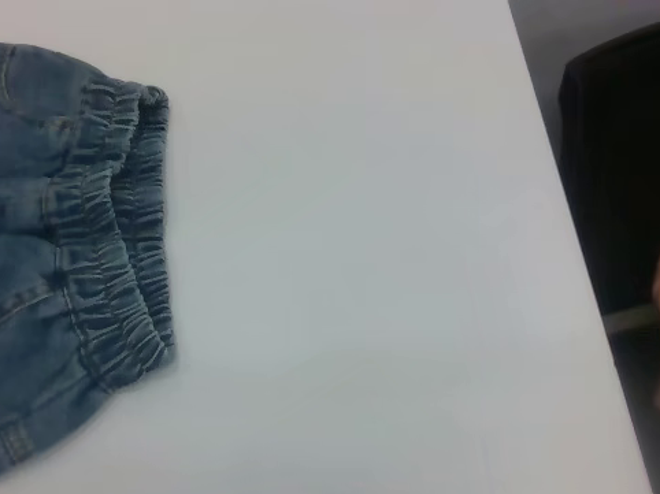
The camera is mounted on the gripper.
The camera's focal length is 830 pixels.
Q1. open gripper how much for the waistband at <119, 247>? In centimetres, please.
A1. Around 6.7 cm

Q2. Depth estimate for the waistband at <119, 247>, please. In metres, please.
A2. Around 0.501 m

